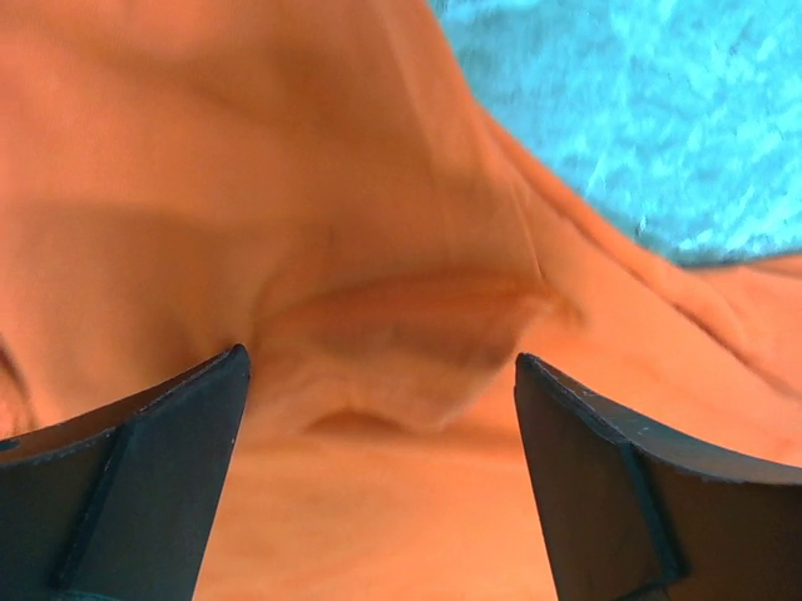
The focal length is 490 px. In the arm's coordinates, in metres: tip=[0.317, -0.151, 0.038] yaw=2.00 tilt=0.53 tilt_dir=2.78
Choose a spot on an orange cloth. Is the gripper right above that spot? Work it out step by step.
Orange cloth: pixel (282, 178)
Spot straight below the gripper: (363, 335)
Offset right in the image ≈ -0.019 m
Offset up in the image ≈ 0.052 m
Image right, in the arm's axes = (cos(yaw), sin(yaw)) = (cos(2.00), sin(2.00)) = (-0.416, 0.909)
Image up, in the arm's axes = (-sin(yaw), cos(yaw)) = (-0.909, -0.416)
Move = offset right · image right + offset up · image up = -0.019 · (-0.416, 0.909) + 0.052 · (-0.909, -0.416) = (-0.039, -0.039) m
Target = tip + move = (0.317, -0.151) + (-0.039, -0.039) = (0.278, -0.190) m
Distance to move = √((-0.039)² + (-0.039)²) = 0.055 m
Lined up (within 0.02 m)? 0.055 ≥ 0.02, so no
